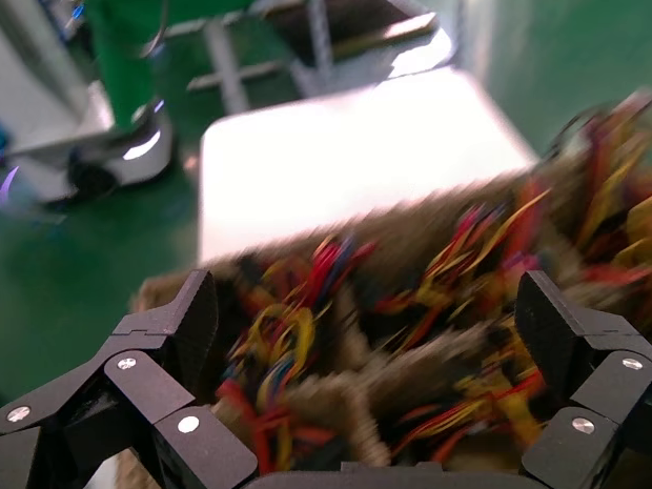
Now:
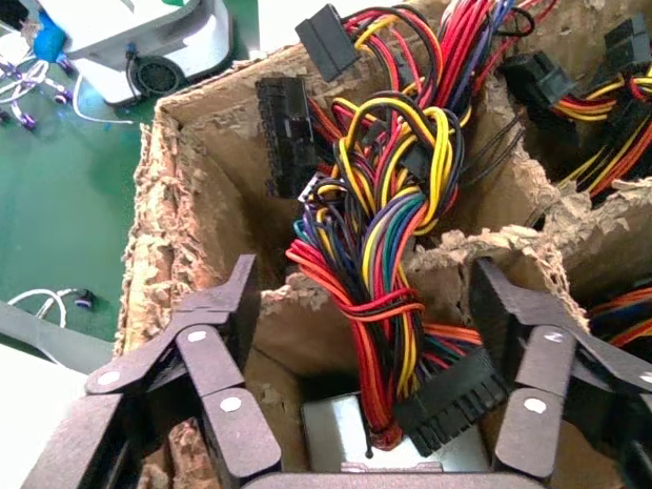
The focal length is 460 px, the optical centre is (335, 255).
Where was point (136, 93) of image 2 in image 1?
[70, 191]
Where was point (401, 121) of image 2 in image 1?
[286, 315]
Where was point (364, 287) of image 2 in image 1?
[261, 408]
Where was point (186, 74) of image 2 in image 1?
[124, 180]
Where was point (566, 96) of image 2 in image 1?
[381, 298]
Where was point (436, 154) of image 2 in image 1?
[303, 337]
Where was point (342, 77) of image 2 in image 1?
[258, 277]
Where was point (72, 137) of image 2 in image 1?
out of view
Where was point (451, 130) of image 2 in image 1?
[312, 322]
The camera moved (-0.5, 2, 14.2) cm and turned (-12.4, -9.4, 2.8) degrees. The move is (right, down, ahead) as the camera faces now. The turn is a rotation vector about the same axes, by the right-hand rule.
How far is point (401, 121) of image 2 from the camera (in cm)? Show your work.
Same point in image 1: (286, 315)
Lens distortion: small
Corrected for the turn = (286, 315) rotated by (12.4, 9.4, -2.8) degrees = (363, 215)
Parallax in y = 215 - 121 = 94 px
Pixels from centre = 215 - 255 = -40 px
Depth = (focal length * move down - pixels from centre * move ahead) / parallax = (460 * 2 - (-40) * 14.2) / 94 = (920 - (-568)) / 94 = 1488 / 94 = 15.8 cm
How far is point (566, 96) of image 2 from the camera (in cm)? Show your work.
Same point in image 1: (381, 298)
Lens distortion: small
Corrected for the turn = (381, 298) rotated by (12.4, 9.4, -2.8) degrees = (459, 193)
Parallax in x = 459 - 566 = -107 px
Pixels from centre = 459 - 335 = 124 px
Depth = (focal length * move right - pixels from centre * move ahead) / parallax = (460 * (-0.5) - 124 * 14.2) / (-107) = (-230 - 1760.8) / (-107) = -1990.8 / (-107) = 18.6 cm
